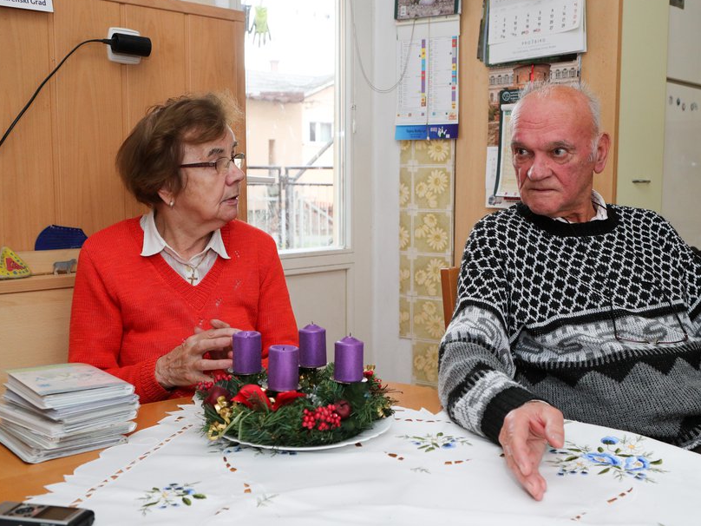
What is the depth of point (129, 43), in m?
1.729
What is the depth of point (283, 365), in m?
1.006
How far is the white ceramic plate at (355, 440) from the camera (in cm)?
100.6
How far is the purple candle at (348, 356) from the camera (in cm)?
100.6
